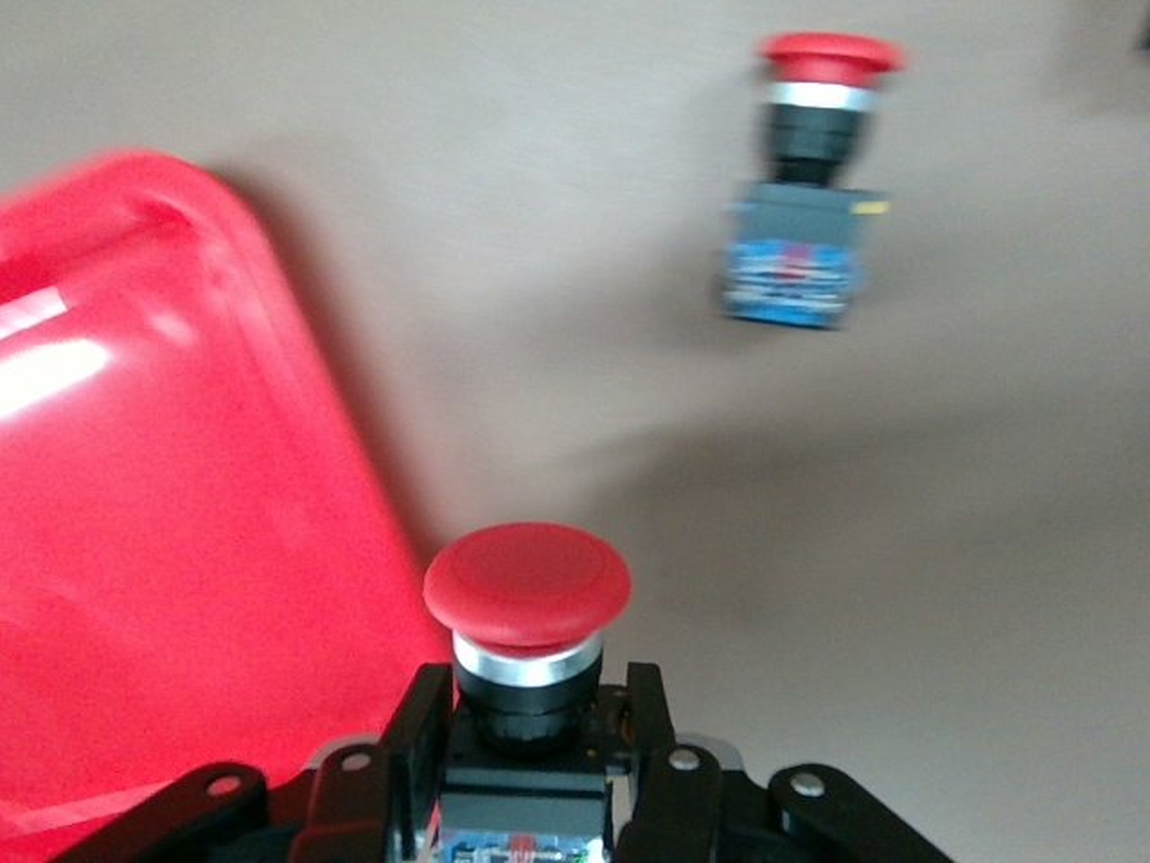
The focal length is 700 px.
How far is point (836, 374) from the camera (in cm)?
23.3
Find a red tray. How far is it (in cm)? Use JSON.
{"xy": [209, 574], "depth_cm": 27.8}
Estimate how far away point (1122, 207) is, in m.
0.210
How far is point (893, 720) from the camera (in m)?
0.270
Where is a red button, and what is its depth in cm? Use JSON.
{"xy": [536, 585], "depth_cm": 13.4}
